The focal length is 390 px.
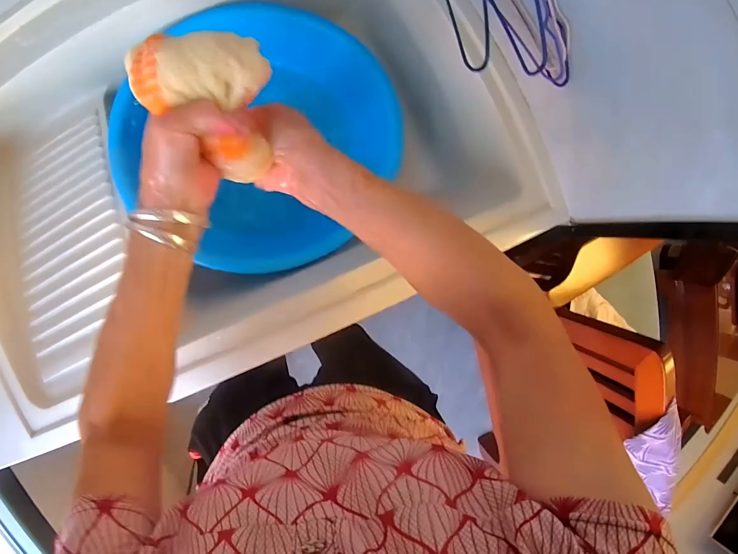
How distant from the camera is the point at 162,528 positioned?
17.8 cm

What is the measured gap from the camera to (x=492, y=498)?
0.601 ft

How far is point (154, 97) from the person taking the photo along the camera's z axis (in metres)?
0.22

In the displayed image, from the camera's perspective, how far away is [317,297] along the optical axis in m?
0.41

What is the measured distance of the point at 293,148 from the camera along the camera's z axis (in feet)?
1.00

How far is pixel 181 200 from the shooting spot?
0.25m

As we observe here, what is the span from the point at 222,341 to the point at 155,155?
221 mm

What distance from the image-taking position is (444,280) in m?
0.29

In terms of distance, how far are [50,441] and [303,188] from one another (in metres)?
0.43

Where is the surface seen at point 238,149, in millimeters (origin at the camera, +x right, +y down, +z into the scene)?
(-93, -97, 271)

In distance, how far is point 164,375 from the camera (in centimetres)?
25.8

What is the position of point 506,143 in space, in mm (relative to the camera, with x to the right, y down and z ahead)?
(183, -171, 466)

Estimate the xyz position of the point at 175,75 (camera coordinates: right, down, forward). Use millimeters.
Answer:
(-121, -138, 214)

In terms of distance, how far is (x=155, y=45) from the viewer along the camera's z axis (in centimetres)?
21.2

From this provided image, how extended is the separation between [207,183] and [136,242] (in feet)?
0.23
